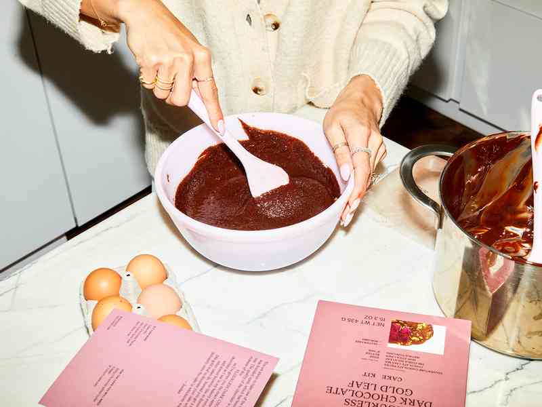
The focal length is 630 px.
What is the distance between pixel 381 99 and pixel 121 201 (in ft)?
4.60

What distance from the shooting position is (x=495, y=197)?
913 millimetres

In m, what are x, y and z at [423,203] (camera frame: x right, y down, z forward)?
(0.19, 0.00, 0.80)

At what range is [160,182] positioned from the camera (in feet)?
2.98

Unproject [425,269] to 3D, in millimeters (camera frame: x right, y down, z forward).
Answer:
(232, 99, 945)

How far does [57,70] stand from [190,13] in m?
0.83

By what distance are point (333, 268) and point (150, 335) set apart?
0.99 feet

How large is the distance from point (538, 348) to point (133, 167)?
1689mm

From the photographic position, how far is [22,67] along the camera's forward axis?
174cm

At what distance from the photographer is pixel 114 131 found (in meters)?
2.08

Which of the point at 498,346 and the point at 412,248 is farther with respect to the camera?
the point at 412,248

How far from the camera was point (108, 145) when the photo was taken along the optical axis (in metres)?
2.08

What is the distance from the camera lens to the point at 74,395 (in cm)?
74

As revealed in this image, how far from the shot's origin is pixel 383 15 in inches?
46.2

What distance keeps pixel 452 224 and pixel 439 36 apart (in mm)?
1958

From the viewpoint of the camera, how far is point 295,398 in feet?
2.46

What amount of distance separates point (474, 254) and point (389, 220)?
1.02 ft

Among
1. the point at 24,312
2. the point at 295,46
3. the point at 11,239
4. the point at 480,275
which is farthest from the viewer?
the point at 11,239

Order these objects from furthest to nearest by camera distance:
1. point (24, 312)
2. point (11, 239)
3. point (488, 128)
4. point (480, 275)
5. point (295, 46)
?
point (488, 128) > point (11, 239) > point (295, 46) > point (24, 312) > point (480, 275)

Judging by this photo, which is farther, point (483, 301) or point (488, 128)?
point (488, 128)

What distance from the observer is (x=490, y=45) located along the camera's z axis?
2.37 metres

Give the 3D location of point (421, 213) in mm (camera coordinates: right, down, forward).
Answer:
(248, 16, 1039)

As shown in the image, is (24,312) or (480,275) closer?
(480,275)
